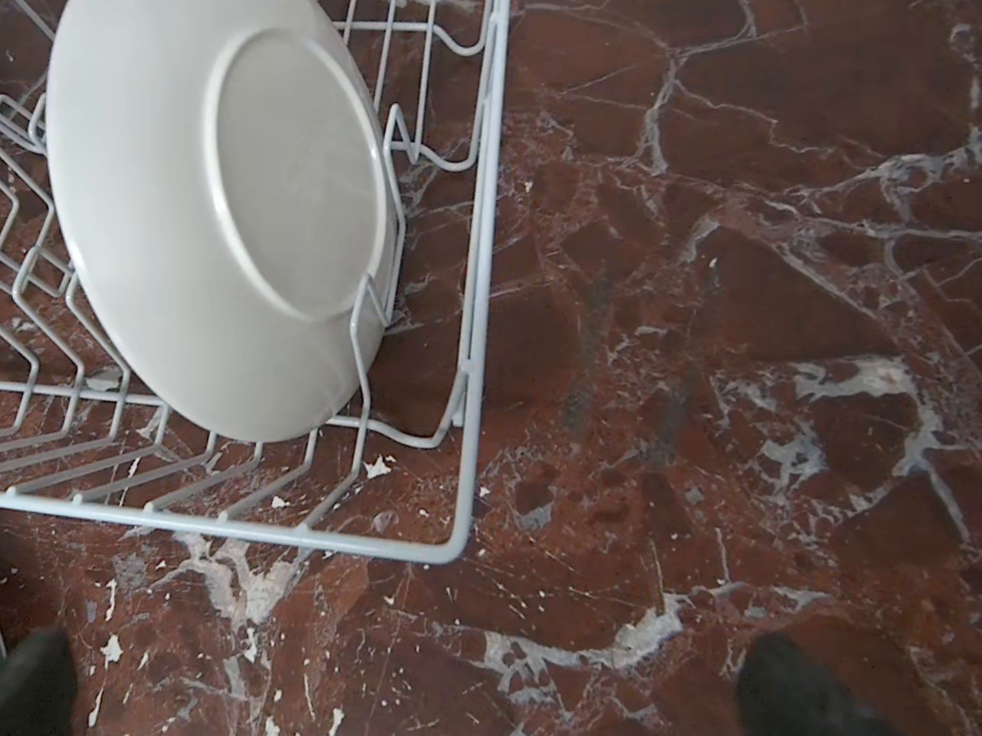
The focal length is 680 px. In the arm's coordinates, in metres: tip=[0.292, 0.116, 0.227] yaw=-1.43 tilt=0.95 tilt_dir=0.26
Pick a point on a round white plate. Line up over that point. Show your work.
Round white plate: pixel (225, 206)
Where the gripper would land: (469, 654)
Offset right in the picture ≈ -0.070 m
Offset up in the picture ≈ 0.130 m
Picture right, in the arm's axes = (cos(yaw), sin(yaw)) = (cos(-1.43), sin(-1.43)) = (0.140, -0.990)
Picture up, in the arm's axes = (-sin(yaw), cos(yaw)) = (0.990, 0.140)
Move = offset right · picture right + offset up · picture up = -0.070 · (0.140, -0.990) + 0.130 · (0.990, 0.140) = (0.119, 0.087) m
Goal = tip + move = (0.292, 0.116) + (0.119, 0.087) = (0.411, 0.203) m
Distance to move = √(0.119² + 0.087²) = 0.147 m
Lined up to begin with (within 0.02 m)? 0.147 ≥ 0.02, so no
